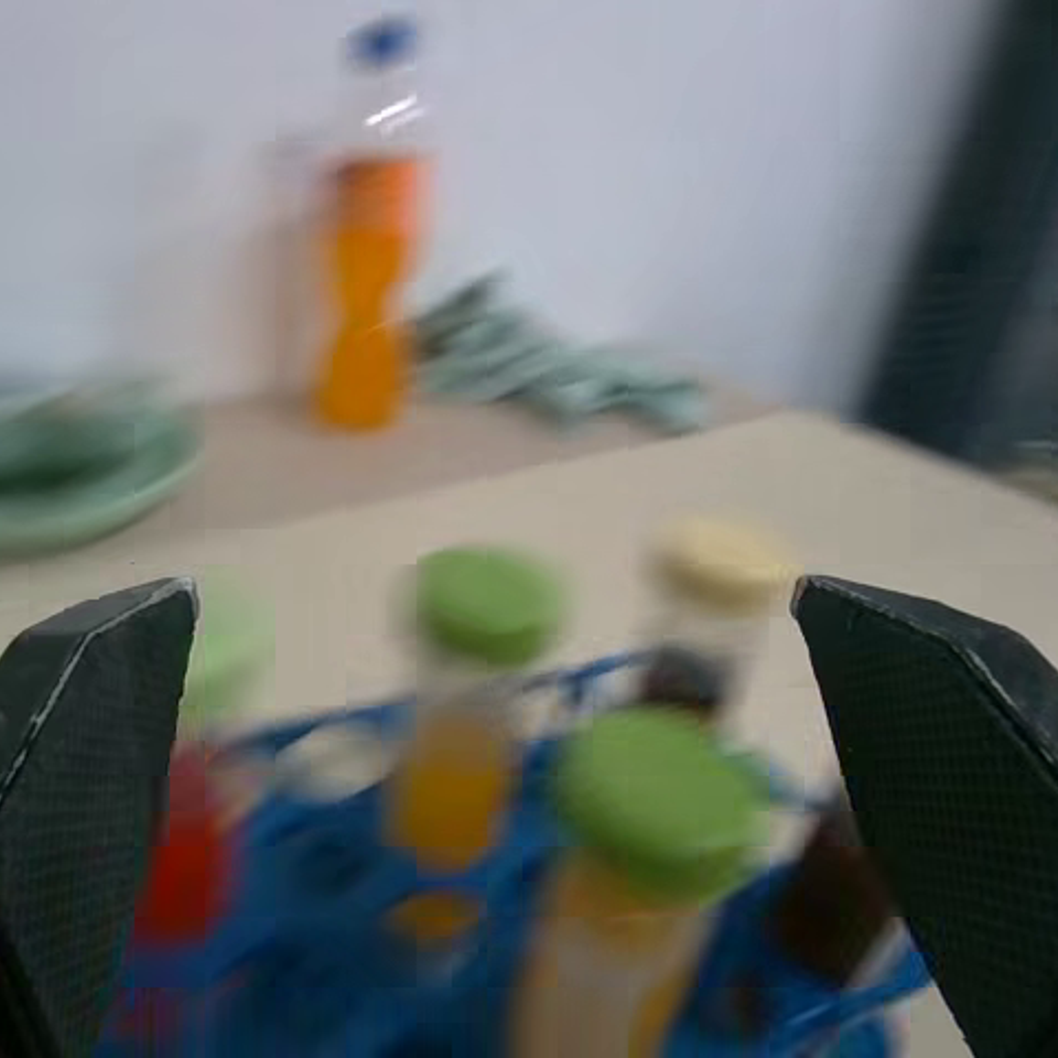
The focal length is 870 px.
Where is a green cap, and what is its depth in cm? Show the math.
Position in the image: (649, 794)
Endpoints: (584, 730), (741, 881)
Size in pixels = √((741 − 584)² + (881 − 730)²) = 218 px
Physical size ≈ 3.4 cm
Depth = focal length × physical size ÷ size in pixels = 870 × 3.4 ÷ 218 = 13.6 cm
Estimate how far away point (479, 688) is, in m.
0.19
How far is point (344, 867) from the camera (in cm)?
21.1
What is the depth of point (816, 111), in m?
0.89
